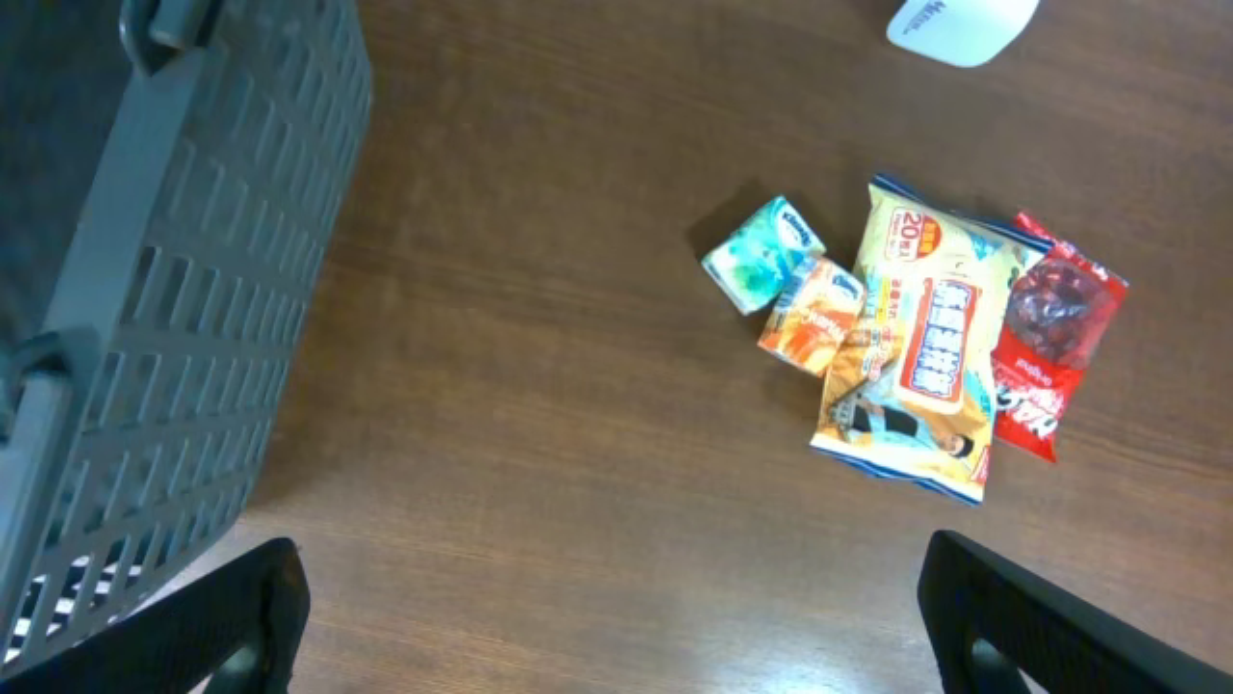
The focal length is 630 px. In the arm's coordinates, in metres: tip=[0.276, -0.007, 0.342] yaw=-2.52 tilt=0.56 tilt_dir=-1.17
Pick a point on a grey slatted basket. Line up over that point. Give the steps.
Grey slatted basket: at (164, 305)
Spot straight below the gripper: (548, 438)
Error right in the image ~ -0.140 m
Error up in the image ~ 0.057 m
Image right, in the arm's axes = (cos(yaw), sin(yaw)) = (cos(-2.52), sin(-2.52)) = (-0.813, -0.582)
Image up, in the arm's axes = (-sin(yaw), cos(yaw)) = (0.582, -0.813)
Move = error right * image right + error up * image up = -0.140 * (-0.813, -0.582) + 0.057 * (0.582, -0.813) = (0.147, 0.035) m
Target = tip + move = (0.276, -0.007) + (0.147, 0.035) = (0.423, 0.028) m
Distance to move = sqrt(0.147**2 + 0.035**2) = 0.151 m
Already lined up (within 0.02 m)? 0.151 >= 0.02, so no
